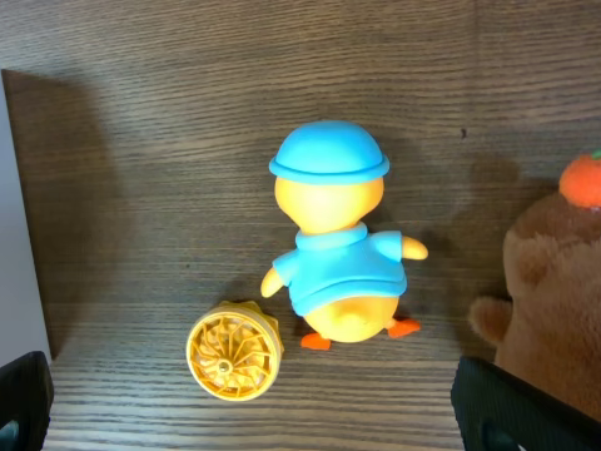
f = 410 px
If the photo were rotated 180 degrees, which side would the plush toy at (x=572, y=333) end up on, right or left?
left
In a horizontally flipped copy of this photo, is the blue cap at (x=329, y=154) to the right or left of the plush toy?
right
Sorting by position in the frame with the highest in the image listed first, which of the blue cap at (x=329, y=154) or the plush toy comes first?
the blue cap
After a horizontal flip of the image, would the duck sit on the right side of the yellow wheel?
no
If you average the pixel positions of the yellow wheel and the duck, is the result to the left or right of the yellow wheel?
right
